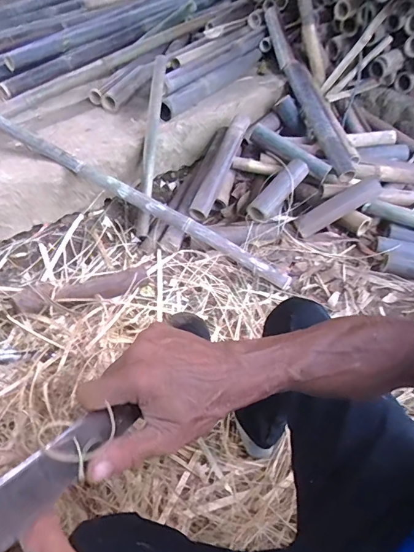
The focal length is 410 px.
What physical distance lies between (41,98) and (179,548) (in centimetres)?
158.2

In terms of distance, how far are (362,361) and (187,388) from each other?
0.579 ft

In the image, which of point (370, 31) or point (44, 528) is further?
point (370, 31)

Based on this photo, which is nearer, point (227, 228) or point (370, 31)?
point (227, 228)

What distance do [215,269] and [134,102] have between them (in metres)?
0.754

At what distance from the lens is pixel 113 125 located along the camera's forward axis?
1.534m

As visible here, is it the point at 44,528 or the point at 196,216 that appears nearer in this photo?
the point at 44,528

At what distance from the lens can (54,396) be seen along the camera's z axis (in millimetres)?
1011

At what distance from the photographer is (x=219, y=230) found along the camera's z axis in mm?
1447

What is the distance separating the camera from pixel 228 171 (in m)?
1.616

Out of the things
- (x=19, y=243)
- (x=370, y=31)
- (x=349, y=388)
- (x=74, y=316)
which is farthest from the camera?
(x=370, y=31)

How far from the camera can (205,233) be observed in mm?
1359

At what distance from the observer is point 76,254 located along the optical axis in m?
1.400

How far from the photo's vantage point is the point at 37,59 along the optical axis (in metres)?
1.753

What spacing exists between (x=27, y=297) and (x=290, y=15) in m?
1.821

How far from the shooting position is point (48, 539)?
23.4 centimetres

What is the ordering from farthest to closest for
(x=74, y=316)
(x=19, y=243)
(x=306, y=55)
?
1. (x=306, y=55)
2. (x=19, y=243)
3. (x=74, y=316)

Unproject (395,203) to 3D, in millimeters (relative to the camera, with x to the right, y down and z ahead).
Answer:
(718, -275, 1566)

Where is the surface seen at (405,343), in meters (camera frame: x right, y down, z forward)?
(0.190, 0.064, 0.393)

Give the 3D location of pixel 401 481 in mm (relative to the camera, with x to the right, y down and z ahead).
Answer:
(241, 254, 509)

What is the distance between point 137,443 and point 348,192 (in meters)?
1.423

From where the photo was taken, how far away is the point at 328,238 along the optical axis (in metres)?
1.520

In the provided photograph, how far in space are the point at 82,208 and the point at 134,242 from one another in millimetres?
242
